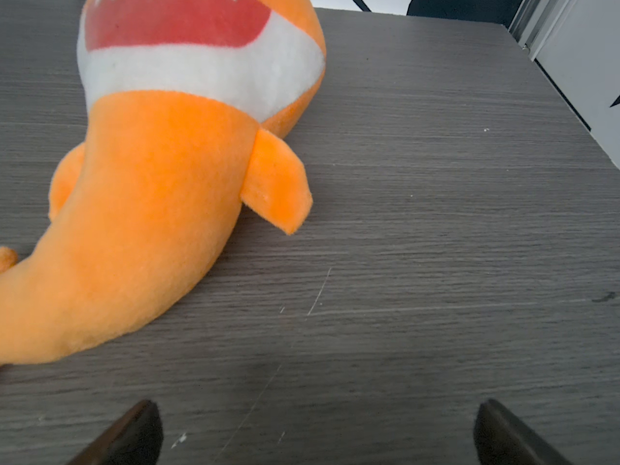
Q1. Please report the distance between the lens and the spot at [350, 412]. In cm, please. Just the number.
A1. 13.7

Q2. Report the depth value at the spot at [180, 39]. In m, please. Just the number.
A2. 0.127

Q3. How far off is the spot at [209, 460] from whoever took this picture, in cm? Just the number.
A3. 12.5

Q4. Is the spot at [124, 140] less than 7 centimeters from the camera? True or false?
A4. False

